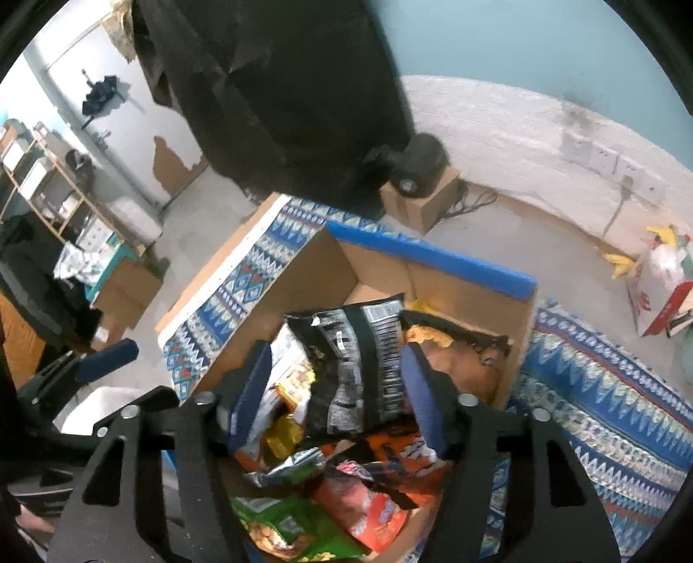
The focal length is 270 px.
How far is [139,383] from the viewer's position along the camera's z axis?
97.2cm

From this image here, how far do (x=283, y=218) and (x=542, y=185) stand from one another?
0.75 m

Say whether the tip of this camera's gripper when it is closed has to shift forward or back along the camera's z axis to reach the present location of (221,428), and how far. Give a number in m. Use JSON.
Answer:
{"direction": "back", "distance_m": 0.061}

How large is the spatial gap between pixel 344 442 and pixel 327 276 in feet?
0.62

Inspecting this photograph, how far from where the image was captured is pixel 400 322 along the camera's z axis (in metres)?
0.18

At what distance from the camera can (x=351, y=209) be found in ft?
2.66

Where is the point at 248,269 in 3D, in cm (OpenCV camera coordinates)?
(-15.5, -2.1, 46.7)

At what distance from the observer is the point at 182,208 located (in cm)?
179.2

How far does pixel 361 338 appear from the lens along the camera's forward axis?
16.3 centimetres

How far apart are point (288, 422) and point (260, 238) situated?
360mm

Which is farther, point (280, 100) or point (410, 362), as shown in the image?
point (280, 100)

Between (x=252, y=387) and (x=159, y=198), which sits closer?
(x=252, y=387)

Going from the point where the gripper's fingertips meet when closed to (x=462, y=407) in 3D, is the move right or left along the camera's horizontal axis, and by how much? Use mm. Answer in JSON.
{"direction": "right", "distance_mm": 38}

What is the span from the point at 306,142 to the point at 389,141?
0.31 meters

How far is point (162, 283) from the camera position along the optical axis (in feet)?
4.24

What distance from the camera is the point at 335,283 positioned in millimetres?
331

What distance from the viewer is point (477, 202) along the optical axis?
79.8 centimetres

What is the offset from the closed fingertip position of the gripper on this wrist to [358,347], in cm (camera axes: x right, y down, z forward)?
(1.4, 0.5, 3.1)

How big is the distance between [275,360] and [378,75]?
2.517ft

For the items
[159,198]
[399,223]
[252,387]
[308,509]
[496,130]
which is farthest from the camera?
[159,198]

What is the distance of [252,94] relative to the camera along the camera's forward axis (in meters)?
0.44

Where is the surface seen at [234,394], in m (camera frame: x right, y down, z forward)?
(-0.034, 0.038, 0.080)

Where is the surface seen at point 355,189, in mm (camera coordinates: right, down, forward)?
(63, -278, 778)

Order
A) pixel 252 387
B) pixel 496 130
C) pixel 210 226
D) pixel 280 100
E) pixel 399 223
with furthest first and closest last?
pixel 210 226
pixel 399 223
pixel 496 130
pixel 280 100
pixel 252 387

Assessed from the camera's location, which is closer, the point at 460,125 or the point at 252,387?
the point at 252,387

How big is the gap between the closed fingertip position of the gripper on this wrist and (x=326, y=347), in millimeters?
41

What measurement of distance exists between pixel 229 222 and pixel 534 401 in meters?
1.49
